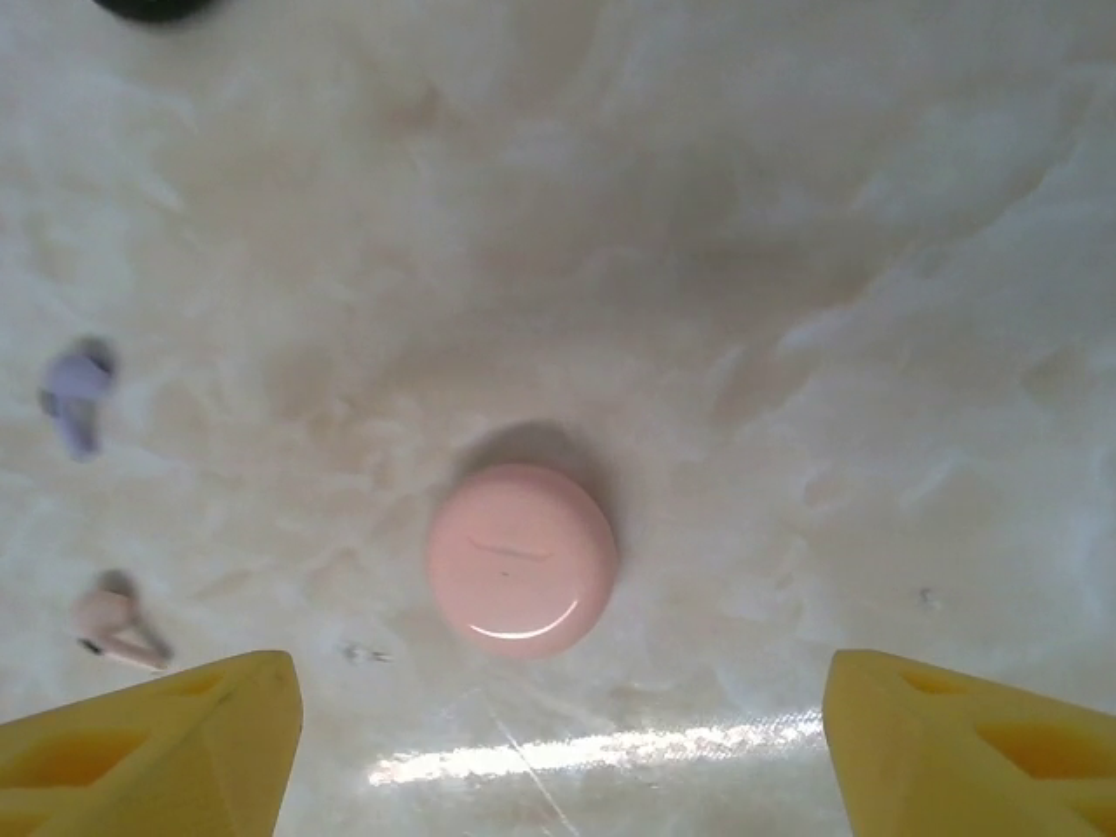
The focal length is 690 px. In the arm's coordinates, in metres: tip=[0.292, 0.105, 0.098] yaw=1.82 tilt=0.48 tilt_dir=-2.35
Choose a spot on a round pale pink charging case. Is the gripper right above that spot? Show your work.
Round pale pink charging case: at (520, 550)
Spot straight below the gripper: (646, 549)
Offset right in the picture ≈ -0.028 m
Offset up in the picture ≈ 0.002 m
Picture right, in the arm's axes = (cos(yaw), sin(yaw)) = (cos(1.82), sin(1.82)) = (-0.247, 0.969)
Picture up, in the arm's axes = (-sin(yaw), cos(yaw)) = (-0.969, -0.247)
Move = offset right × picture right + offset up × picture up = -0.028 × (-0.247, 0.969) + 0.002 × (-0.969, -0.247) = (0.005, -0.028) m
Target = tip + move = (0.292, 0.105) + (0.005, -0.028) = (0.297, 0.077) m
Length of the move = √(0.005² + (-0.028)²) = 0.028 m
Lined up (within 0.02 m)? 0.028 ≥ 0.02, so no
